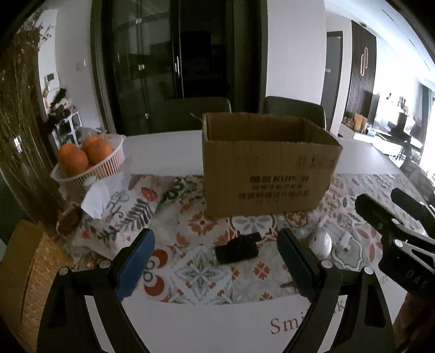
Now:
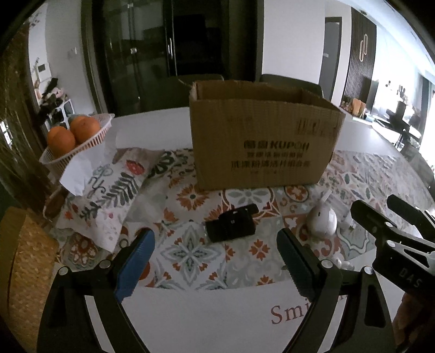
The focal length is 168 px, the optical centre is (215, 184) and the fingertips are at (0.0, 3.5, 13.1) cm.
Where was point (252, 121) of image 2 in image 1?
[258, 159]
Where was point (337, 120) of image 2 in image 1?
[335, 153]
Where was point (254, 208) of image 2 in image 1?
[257, 236]
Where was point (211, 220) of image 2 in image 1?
[219, 245]
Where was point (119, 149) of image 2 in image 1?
[133, 175]
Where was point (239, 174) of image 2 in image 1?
[245, 203]
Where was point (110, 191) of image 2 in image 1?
[128, 216]
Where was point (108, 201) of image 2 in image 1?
[125, 225]
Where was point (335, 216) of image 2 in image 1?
[330, 240]
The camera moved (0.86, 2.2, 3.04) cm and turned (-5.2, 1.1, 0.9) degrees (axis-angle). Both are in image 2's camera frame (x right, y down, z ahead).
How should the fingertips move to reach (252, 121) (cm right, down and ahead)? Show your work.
Same point in image 1: (258, 159)
Lens distortion: too large to triangulate
Depth ≈ 18.9 cm
Right of the camera ≈ 4.5 cm
Down from the camera ≈ -7.7 cm
Offset = (right, down, depth) − fingertips = (4.5, -7.7, 18.9) − (0.0, 3.5, 13.1) = (4.5, -11.2, 5.8) cm
Would the fingertips close on that exact spot? no
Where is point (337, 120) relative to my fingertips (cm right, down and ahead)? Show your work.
Same point in image 1: (335, 153)
Lens distortion: too large to triangulate
Depth ≈ 18.2 cm
Right of the camera ≈ 17.7 cm
Down from the camera ≈ -9.4 cm
Offset = (right, down, depth) − fingertips = (17.7, -9.4, 18.2) − (0.0, 3.5, 13.1) = (17.7, -12.9, 5.1) cm
Would the fingertips close on that exact spot? no
